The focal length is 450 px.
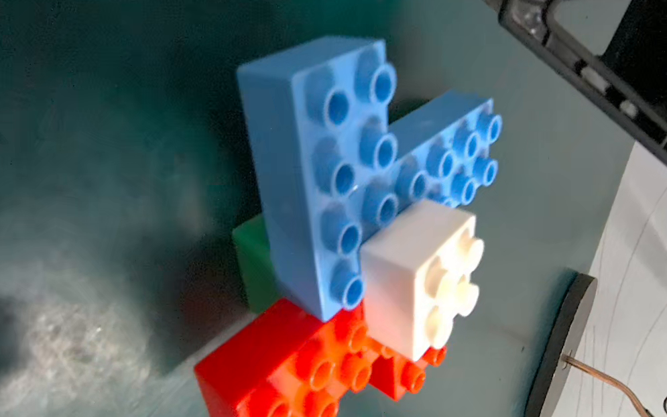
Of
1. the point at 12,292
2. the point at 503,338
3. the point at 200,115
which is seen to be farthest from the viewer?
the point at 503,338

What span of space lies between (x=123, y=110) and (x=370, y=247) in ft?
0.219

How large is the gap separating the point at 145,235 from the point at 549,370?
1.892ft

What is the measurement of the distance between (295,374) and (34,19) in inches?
3.67

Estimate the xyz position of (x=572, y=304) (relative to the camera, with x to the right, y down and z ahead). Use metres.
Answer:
(0.299, 0.114, 0.558)

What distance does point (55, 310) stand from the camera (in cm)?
10.3

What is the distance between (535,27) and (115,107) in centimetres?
13.3

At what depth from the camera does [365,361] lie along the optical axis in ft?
0.452

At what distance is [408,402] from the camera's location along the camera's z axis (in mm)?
273

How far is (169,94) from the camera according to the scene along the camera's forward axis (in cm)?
11.2

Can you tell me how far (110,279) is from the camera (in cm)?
11.1

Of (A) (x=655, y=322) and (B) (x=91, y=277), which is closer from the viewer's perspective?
(B) (x=91, y=277)

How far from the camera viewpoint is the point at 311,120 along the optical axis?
3.99 inches

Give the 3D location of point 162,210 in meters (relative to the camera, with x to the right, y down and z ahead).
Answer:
(-0.045, 0.001, 0.118)

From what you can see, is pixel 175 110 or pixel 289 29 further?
pixel 289 29

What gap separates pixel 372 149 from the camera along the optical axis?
0.112 m

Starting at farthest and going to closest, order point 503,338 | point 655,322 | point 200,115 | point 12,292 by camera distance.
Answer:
point 655,322 > point 503,338 > point 200,115 > point 12,292

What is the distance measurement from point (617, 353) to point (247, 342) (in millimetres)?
707

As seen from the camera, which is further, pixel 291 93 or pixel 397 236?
pixel 397 236

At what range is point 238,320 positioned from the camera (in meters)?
0.148

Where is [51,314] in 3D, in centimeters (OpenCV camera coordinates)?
(-6.6, 2.3, 10.3)

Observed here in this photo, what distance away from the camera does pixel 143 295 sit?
0.391ft

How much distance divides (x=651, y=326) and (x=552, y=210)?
1.217 ft
